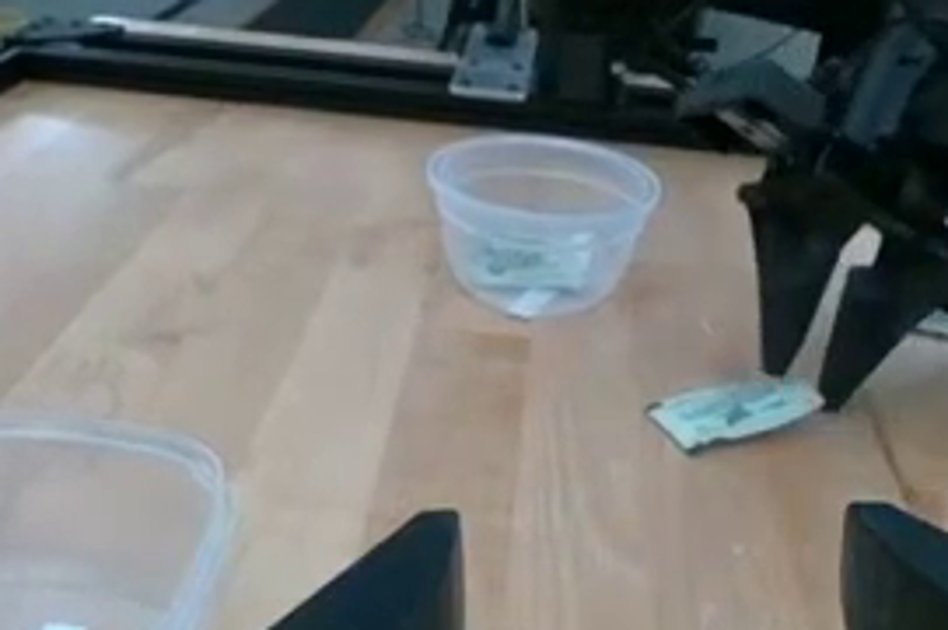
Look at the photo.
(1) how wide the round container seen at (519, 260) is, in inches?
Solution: 3.5 inches
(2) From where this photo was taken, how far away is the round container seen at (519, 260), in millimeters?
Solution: 504 millimeters
